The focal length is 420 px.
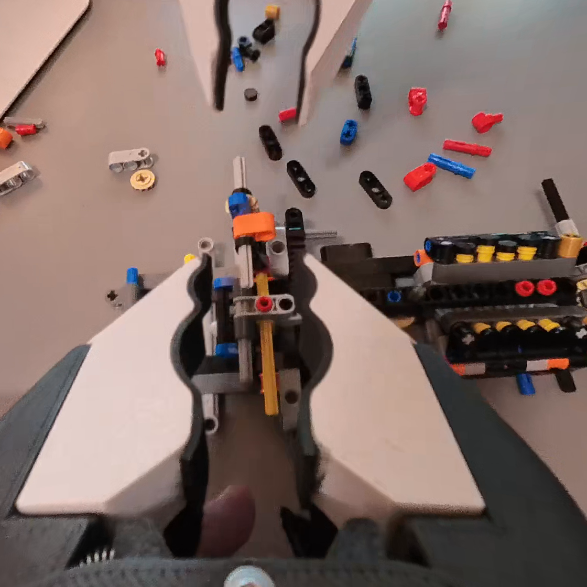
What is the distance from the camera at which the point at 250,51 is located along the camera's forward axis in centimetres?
25.8

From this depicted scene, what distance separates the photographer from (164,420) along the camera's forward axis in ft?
0.240

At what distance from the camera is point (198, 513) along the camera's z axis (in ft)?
0.507

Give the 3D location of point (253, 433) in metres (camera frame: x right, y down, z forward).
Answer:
(-0.017, 0.057, 0.169)

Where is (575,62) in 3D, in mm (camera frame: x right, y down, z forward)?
(162, -135, 269)

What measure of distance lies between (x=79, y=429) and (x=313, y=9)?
0.305 m

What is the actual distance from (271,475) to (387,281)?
0.093 meters

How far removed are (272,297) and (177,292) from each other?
0.047 m

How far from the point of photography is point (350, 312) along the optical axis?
105mm

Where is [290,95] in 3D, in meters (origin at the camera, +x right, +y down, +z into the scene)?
(-0.004, -0.116, 0.252)

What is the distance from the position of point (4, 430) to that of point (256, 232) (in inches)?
3.94

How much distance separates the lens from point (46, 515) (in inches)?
2.26

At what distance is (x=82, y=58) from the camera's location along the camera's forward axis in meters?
0.259

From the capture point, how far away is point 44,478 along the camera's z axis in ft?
0.203

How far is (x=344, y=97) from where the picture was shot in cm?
25.2

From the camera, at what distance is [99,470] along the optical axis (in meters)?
0.064

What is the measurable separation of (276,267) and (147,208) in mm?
92
